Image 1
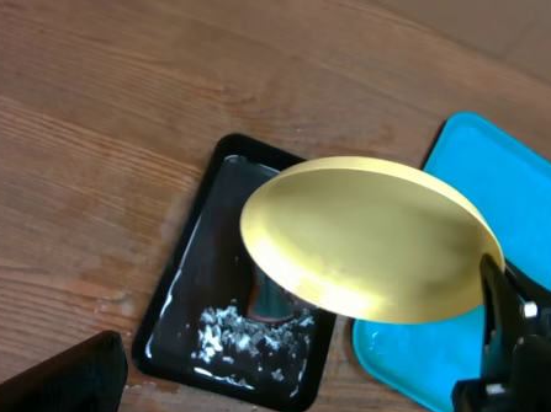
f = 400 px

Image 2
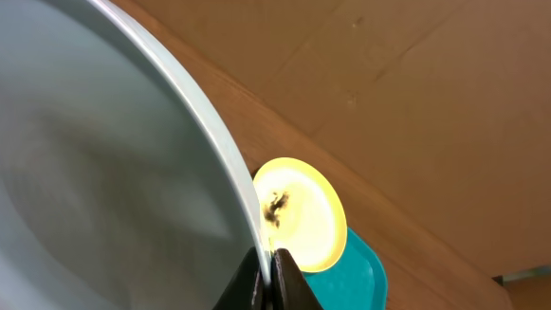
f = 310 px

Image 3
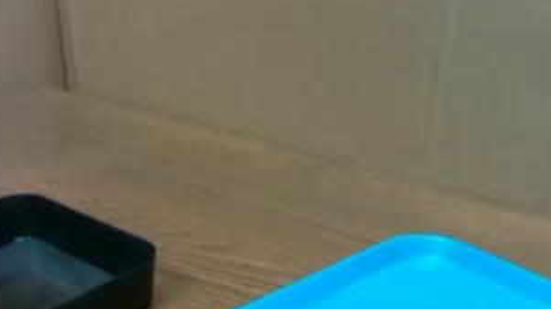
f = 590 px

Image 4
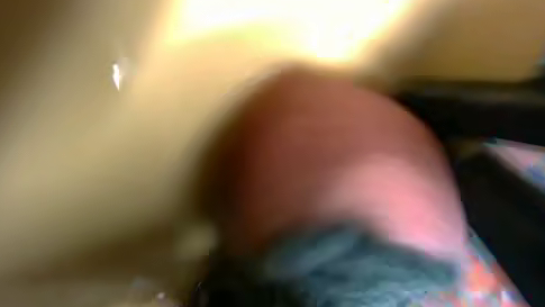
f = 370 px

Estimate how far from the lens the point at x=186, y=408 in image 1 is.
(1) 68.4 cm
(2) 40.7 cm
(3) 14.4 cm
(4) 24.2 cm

2

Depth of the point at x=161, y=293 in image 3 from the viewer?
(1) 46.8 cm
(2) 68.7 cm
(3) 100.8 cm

1

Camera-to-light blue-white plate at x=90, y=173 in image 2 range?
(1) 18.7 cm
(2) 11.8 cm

2

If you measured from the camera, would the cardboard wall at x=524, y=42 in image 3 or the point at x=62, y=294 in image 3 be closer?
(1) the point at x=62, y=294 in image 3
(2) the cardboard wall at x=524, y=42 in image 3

1

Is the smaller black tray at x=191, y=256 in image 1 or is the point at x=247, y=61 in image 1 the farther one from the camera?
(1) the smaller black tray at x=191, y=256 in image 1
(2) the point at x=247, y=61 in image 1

2

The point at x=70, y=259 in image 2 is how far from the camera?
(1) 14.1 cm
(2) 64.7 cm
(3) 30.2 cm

1

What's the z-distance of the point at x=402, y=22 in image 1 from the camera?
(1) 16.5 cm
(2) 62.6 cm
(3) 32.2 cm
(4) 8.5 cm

2

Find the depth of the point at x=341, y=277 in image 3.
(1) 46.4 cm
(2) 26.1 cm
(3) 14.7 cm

1

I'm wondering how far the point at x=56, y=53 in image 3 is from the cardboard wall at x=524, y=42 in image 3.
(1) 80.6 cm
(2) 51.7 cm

1

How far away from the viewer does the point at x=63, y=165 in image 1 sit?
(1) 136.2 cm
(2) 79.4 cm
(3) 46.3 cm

3

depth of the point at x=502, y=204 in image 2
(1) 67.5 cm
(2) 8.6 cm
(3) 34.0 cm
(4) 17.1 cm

1

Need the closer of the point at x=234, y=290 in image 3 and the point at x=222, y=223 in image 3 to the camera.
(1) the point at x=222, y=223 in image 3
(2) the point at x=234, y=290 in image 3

2

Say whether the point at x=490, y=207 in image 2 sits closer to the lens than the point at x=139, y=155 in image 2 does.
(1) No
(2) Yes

1

